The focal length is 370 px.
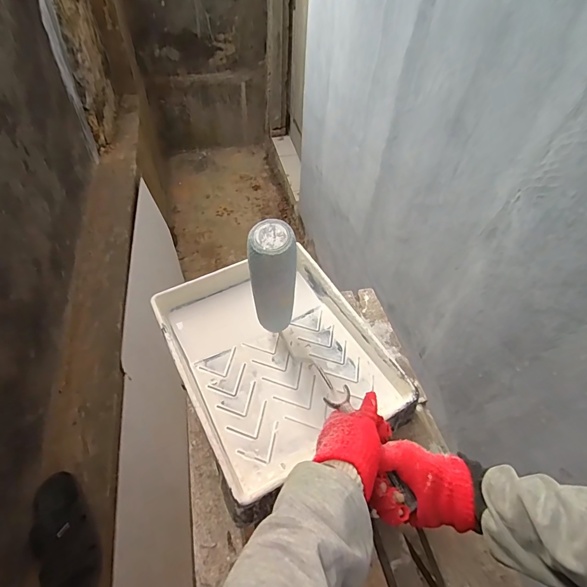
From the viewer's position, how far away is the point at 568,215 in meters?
0.557

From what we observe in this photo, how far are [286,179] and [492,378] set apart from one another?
2.069 meters

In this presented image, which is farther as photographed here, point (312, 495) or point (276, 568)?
point (312, 495)

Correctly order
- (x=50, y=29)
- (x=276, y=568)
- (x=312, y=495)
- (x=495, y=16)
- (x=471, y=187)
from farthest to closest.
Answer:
(x=50, y=29), (x=471, y=187), (x=495, y=16), (x=312, y=495), (x=276, y=568)

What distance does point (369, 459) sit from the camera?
0.355m

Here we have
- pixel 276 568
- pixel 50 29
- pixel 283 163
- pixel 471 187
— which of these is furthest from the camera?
pixel 283 163

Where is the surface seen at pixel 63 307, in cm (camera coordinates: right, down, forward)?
(-73.8, 4.5, 118.5)

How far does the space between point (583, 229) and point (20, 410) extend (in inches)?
45.40

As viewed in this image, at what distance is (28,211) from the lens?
3.319 ft

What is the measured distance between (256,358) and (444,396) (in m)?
0.659

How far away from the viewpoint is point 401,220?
1.073 metres

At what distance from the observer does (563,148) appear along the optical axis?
1.799ft

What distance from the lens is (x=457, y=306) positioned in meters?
0.890

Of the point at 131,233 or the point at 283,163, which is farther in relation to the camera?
the point at 283,163

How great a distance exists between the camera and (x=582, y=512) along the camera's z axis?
0.317 m

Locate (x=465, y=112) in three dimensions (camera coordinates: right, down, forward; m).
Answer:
(0.342, -0.362, 0.737)

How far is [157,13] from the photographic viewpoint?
2.169 m

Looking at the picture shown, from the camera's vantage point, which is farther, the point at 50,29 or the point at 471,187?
the point at 50,29

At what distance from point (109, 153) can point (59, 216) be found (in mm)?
694

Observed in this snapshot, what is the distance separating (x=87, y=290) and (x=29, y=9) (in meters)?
0.943

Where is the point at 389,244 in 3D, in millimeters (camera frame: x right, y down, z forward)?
(305, -157, 1179)

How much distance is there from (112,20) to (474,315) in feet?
7.294

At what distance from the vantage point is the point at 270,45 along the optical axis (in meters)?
2.340
